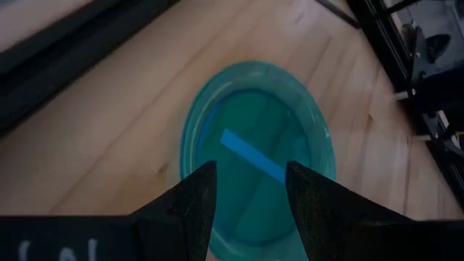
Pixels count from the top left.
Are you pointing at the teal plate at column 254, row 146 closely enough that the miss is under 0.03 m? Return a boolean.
True
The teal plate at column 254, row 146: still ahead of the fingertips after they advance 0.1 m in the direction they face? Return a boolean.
False
